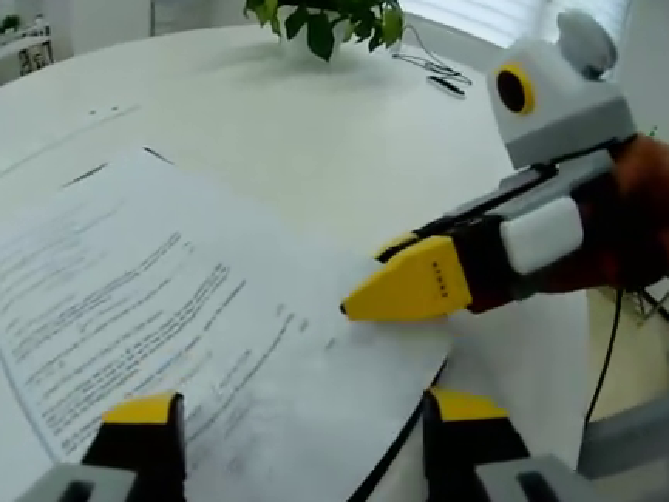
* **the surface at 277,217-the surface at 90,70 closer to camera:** The surface at 277,217
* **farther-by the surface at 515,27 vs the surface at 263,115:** 108.3 cm
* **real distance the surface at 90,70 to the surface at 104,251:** 61.2 cm
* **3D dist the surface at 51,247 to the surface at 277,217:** 16.9 cm
